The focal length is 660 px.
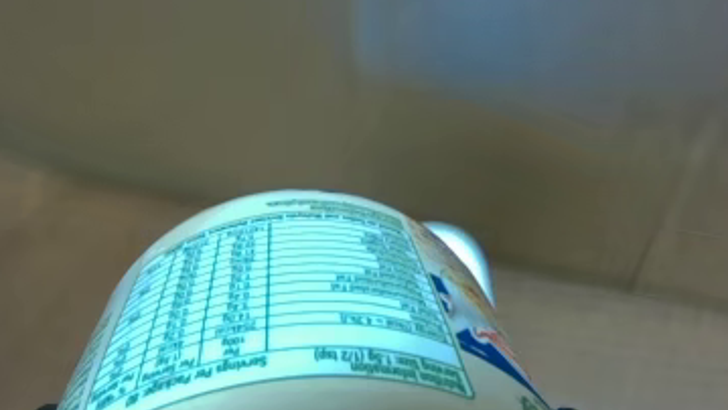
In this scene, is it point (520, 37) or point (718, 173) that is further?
point (718, 173)

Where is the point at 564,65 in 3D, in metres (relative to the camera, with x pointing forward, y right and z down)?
(0.257, 0.077, -0.054)

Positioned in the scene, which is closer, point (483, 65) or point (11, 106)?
point (483, 65)

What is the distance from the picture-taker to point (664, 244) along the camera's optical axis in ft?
1.06

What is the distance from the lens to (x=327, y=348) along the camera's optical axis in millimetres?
73

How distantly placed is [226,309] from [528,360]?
29.0 centimetres

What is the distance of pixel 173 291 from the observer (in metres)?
0.09

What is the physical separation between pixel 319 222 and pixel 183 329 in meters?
0.03

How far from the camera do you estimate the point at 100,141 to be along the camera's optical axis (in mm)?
416

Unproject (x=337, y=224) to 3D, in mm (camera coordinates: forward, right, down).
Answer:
(96, -4, 3)

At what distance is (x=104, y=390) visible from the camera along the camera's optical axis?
0.07m

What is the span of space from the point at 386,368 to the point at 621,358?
303 mm

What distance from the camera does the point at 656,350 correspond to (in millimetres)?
340

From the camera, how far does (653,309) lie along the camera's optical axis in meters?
0.35

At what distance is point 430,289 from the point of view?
0.09 meters

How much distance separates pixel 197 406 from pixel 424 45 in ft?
0.75

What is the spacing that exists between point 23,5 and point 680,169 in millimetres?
329

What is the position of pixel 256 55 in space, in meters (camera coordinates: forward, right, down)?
(0.310, -0.051, -0.071)

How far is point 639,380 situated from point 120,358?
30.9 centimetres

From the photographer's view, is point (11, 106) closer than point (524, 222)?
No

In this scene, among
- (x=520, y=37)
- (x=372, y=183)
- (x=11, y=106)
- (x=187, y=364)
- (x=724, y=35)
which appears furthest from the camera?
(x=11, y=106)

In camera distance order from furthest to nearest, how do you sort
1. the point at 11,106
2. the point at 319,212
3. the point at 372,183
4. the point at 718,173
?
the point at 11,106 > the point at 372,183 > the point at 718,173 > the point at 319,212

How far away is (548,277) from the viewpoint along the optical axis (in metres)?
0.37
